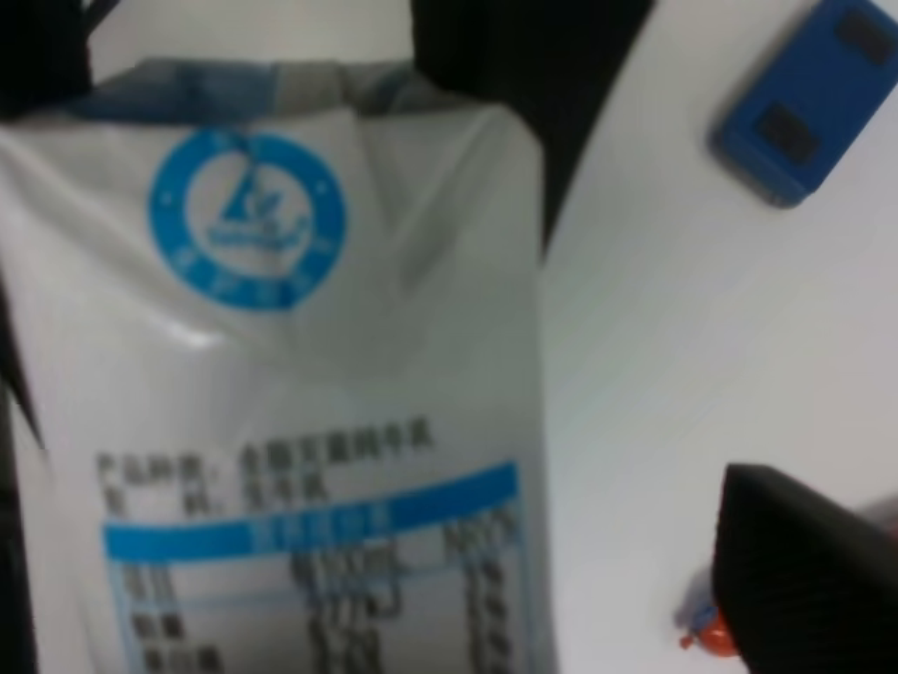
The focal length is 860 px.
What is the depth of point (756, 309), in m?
0.393
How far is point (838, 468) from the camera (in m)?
0.385
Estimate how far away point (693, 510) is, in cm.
37.3
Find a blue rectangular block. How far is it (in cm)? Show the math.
Location: (814, 91)
Opposite edges: (769, 59), (858, 134)
Size in pixels = sqrt((858 - 769)^2 + (134 - 59)^2) = 116 px
Physical size ≈ 4.9 cm
Distance = focal length * physical size / size in pixels = 860 * 4.9 / 116 = 36.3 cm
